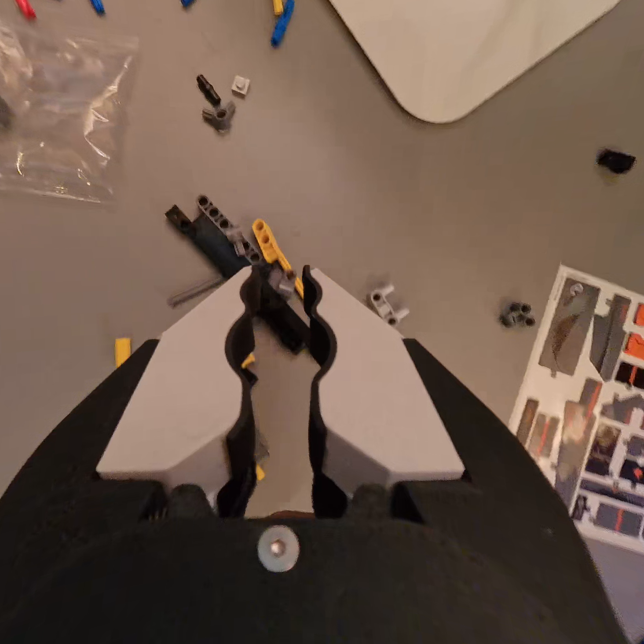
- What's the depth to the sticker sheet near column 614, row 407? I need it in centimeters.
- 24.4 cm.
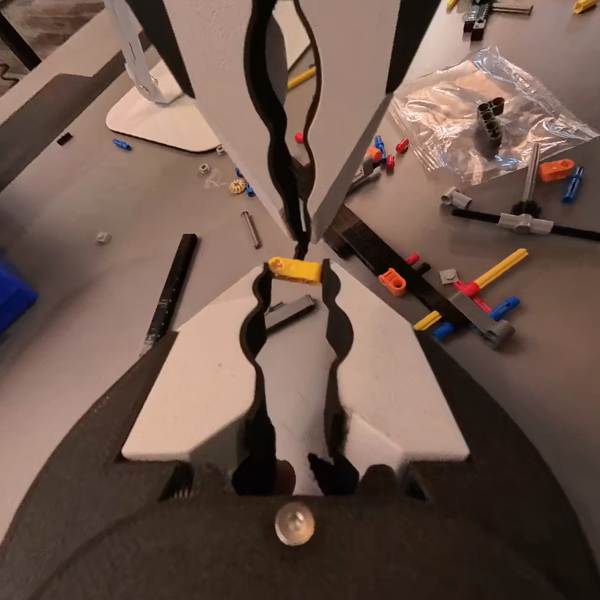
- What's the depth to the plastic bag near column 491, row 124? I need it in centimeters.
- 20.2 cm.
